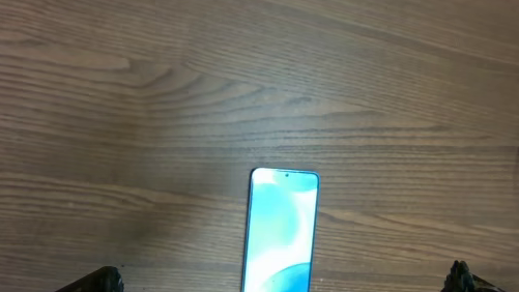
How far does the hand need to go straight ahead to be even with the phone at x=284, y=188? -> Approximately 245 mm
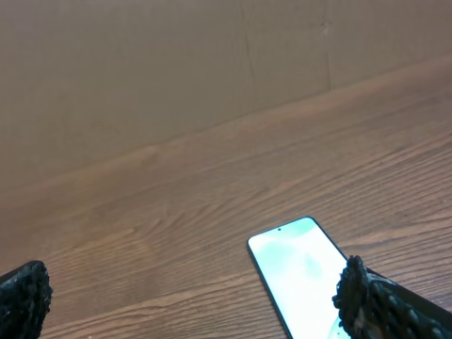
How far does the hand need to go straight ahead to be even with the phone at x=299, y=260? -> Approximately 146 mm
